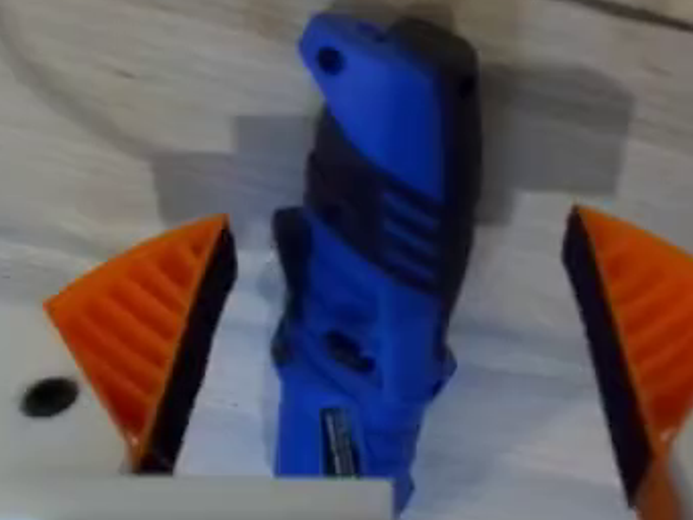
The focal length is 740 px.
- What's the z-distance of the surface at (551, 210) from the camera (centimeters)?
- Estimated at 22.8 cm.
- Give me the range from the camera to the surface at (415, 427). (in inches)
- Estimated at 9.0 in.
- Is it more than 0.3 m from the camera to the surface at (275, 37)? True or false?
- False.
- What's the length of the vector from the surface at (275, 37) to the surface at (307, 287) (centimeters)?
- About 6.9 cm, straight-line.
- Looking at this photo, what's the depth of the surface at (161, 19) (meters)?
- Roughly 0.199 m from the viewpoint.
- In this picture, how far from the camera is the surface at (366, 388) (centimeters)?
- That's 22.3 cm.
